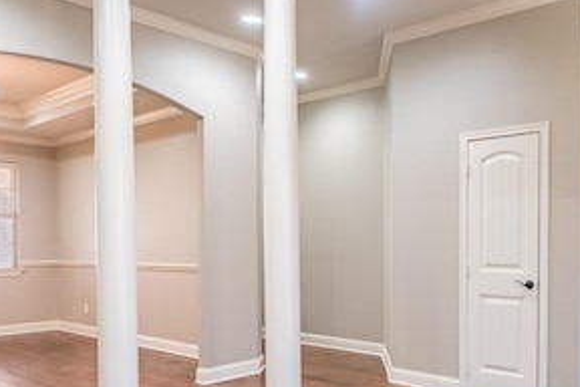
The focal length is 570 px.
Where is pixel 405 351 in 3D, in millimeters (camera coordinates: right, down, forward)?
(1021, 1383, 4803)

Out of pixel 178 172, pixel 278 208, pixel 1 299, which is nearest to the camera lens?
pixel 278 208

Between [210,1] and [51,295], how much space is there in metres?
6.08

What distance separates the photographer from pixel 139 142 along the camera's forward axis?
24.4ft

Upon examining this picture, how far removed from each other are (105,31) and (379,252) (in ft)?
12.1

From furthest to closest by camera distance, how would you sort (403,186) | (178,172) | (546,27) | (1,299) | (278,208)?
(1,299) > (178,172) > (403,186) > (546,27) > (278,208)

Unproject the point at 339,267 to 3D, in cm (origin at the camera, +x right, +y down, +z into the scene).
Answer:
(61, 87, 666)

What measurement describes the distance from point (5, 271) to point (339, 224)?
4892 mm

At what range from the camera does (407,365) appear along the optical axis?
477cm

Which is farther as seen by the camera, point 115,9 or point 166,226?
point 166,226

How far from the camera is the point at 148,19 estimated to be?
484 cm

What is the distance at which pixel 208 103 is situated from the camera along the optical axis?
207 inches

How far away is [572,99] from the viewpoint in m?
3.84

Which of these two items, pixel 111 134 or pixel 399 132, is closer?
pixel 111 134

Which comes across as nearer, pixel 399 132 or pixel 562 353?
pixel 562 353

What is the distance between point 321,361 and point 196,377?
132cm

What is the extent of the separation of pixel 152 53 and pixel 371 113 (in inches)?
95.2

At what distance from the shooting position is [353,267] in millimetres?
6489

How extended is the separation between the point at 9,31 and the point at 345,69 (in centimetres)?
295

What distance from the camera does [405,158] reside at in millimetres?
4921

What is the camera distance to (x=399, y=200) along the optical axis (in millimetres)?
4963

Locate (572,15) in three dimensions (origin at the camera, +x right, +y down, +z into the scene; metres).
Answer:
(2.00, -1.26, 3.88)

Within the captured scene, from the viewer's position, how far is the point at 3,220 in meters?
8.83
